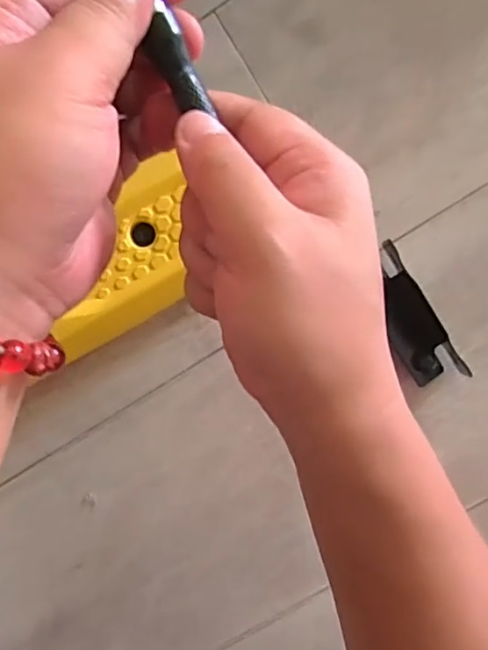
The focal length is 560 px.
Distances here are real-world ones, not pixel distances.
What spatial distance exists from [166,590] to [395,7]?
0.452m

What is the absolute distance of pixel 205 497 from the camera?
405 mm

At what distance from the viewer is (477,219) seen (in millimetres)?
391

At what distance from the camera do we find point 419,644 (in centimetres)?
21.4

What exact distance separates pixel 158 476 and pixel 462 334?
248 mm

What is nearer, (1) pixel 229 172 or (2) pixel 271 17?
(1) pixel 229 172

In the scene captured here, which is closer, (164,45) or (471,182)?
(164,45)

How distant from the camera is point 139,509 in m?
0.421

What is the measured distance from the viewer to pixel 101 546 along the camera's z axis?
1.401 feet

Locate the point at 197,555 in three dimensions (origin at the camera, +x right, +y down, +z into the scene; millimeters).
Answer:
(-35, 173, 410)

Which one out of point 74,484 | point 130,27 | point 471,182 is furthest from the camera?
point 74,484

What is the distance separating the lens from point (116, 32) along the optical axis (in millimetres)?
171

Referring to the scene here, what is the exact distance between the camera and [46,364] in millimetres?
180

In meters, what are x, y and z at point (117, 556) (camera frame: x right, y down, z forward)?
(-0.098, 0.179, 0.424)

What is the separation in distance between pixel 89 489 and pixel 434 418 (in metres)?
0.267

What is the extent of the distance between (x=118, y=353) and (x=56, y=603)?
0.683 feet

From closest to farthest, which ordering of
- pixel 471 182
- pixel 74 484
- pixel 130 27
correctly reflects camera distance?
pixel 130 27, pixel 471 182, pixel 74 484

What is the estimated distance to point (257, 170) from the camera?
0.594 feet

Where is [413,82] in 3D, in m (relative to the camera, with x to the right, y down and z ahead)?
(0.118, -0.168, 0.394)

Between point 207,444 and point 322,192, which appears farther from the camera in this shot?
point 207,444

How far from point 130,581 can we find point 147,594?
1.7cm

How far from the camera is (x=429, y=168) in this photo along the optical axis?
1.291ft

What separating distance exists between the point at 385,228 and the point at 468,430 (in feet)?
0.524
